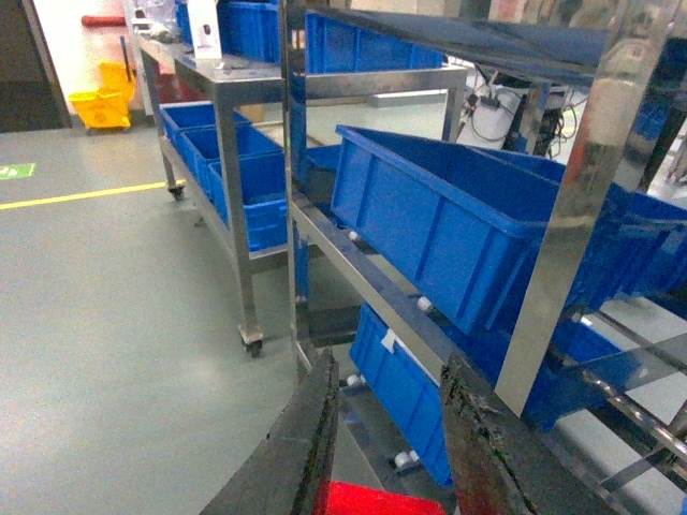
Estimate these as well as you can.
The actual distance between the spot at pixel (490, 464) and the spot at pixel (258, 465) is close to 4 cm.
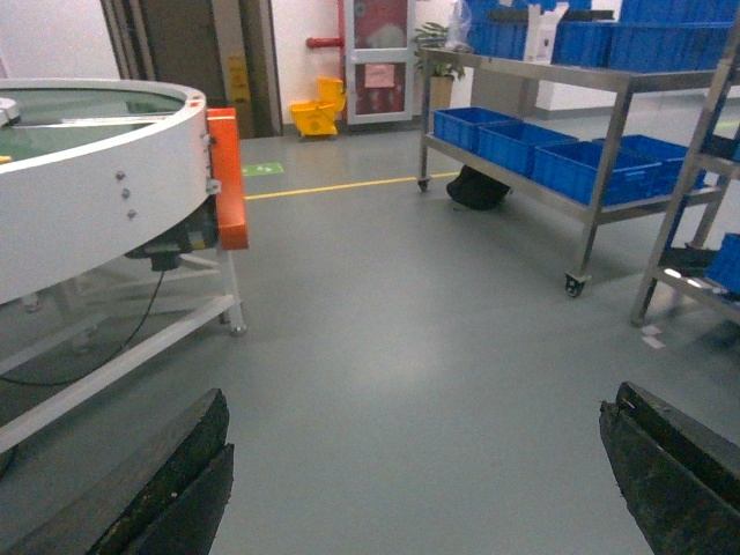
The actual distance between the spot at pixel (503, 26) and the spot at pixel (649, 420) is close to 267 cm.
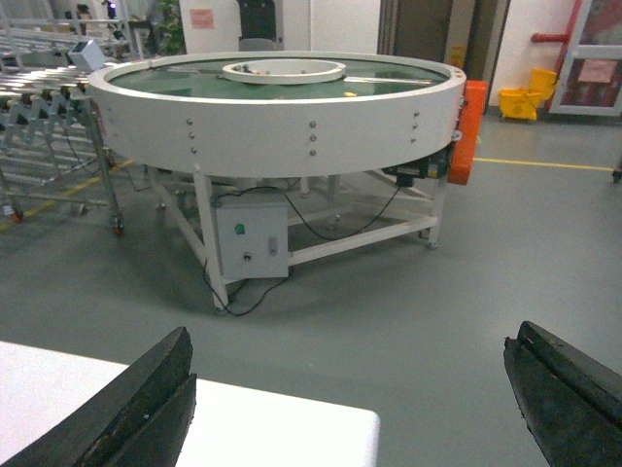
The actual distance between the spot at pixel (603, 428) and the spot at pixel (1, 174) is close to 277 cm.
